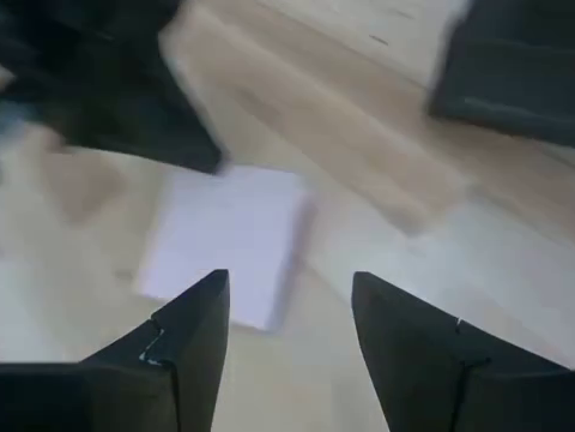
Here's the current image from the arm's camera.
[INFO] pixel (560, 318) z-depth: 17 cm
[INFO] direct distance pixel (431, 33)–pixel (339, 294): 18 cm
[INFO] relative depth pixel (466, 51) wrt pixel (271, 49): -5 cm
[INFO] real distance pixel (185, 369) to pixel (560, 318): 17 cm
